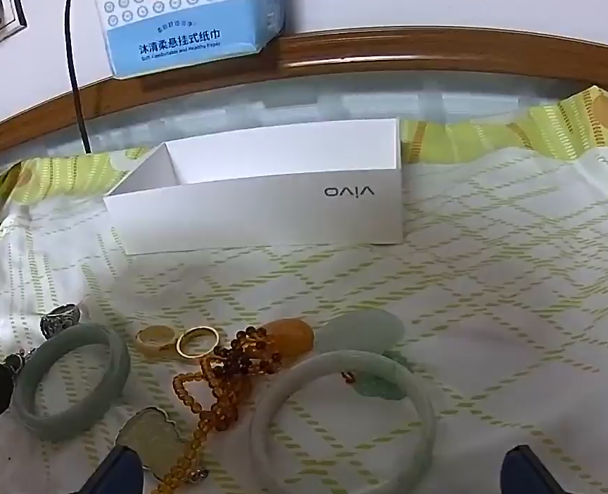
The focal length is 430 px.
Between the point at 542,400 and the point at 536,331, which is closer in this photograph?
the point at 542,400

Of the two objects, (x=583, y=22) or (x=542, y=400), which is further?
(x=583, y=22)

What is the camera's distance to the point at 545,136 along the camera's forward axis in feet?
1.033

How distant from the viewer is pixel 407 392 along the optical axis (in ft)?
0.517

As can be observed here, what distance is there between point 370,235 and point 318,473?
0.141 metres

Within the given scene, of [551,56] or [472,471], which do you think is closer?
[472,471]

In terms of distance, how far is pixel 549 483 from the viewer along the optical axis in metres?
0.073

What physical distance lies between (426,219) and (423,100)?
0.181 meters

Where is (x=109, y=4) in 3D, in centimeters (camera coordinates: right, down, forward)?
(-17.0, -22.5, 31.5)

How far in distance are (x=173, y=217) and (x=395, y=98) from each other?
24.7 cm

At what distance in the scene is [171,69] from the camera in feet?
1.272

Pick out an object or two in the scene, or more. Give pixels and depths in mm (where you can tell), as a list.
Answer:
- empty white vivo box (268, 200): 243 mm
- green jade bangle (72, 390)
- pale jade bangle (343, 433)

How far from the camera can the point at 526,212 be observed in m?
0.253

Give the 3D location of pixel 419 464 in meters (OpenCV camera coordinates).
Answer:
(0.040, 0.073, 0.131)

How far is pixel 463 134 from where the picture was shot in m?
0.346

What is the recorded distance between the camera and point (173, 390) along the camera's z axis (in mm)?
177

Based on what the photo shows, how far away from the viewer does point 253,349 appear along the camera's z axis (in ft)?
0.563

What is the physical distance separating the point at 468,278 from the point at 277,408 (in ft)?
0.384
